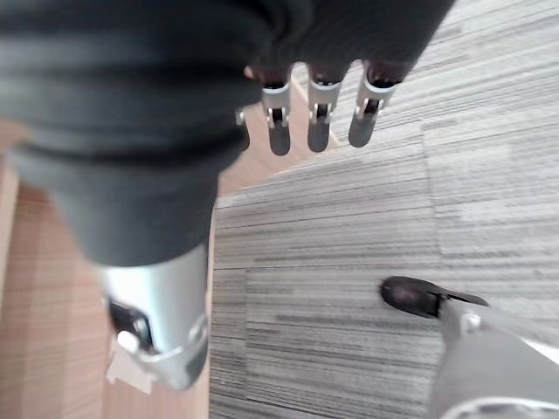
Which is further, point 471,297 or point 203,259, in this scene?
point 471,297

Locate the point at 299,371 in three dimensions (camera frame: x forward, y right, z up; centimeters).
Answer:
(66.1, 8.0, -34.7)

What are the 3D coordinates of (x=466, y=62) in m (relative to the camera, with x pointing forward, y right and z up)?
(0.582, 0.422, 0.339)

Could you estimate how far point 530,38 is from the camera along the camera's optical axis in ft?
1.766

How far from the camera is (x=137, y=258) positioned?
7.2cm

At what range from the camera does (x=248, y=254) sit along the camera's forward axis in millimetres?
754

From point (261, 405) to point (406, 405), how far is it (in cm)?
33.0

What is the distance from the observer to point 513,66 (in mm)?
547

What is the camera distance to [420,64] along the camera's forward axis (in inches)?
24.46

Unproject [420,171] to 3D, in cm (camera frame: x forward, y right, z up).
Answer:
(59.6, 33.1, 11.2)

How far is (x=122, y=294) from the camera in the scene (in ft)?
0.268

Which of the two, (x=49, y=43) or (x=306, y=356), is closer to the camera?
(x=49, y=43)

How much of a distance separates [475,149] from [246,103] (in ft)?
2.194

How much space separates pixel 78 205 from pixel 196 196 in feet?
0.077

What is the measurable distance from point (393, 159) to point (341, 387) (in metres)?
0.517

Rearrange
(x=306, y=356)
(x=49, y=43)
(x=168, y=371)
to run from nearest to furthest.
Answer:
(x=49, y=43) → (x=168, y=371) → (x=306, y=356)

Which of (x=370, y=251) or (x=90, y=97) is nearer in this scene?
(x=90, y=97)

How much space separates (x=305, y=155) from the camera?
2.061 ft

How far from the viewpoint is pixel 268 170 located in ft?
2.158

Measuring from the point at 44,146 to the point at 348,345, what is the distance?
0.674m

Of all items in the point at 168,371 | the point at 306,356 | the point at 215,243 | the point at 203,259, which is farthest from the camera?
the point at 215,243

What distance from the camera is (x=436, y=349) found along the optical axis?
551mm

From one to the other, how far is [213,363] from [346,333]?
376mm
